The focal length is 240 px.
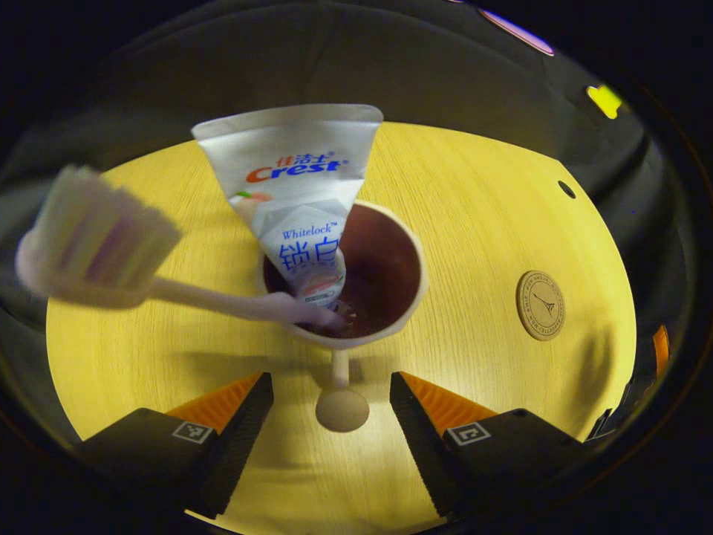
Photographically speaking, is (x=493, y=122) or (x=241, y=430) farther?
(x=493, y=122)

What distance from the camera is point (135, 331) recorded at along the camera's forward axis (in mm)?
142

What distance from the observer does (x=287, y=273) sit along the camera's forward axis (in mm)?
92

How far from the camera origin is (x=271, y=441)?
0.421ft

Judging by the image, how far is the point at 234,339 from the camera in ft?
0.531

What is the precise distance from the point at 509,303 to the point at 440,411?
18.0 cm

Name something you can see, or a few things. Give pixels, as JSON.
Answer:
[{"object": "printed emblem", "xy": [540, 305]}]

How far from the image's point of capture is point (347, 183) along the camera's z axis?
71 millimetres

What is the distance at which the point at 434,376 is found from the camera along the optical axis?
17.3 cm

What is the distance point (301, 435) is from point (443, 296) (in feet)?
0.592

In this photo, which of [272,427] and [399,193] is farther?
[399,193]

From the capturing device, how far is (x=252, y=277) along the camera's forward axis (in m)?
0.189

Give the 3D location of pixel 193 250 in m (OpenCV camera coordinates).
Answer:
(-0.156, -0.020, 0.190)

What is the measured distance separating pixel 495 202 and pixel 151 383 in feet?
1.497

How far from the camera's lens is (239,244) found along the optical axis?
0.200m

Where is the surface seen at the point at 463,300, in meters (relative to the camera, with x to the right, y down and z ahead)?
(0.102, 0.035, 0.208)

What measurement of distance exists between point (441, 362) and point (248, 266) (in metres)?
0.193

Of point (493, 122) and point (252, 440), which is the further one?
point (493, 122)
